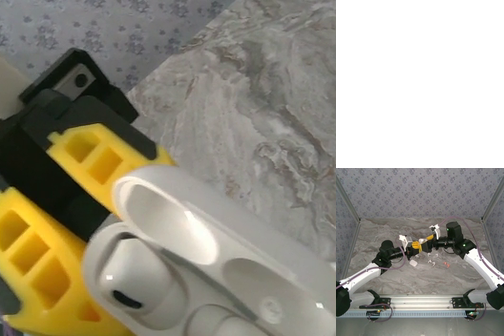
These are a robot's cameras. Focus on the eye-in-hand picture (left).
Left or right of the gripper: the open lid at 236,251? right
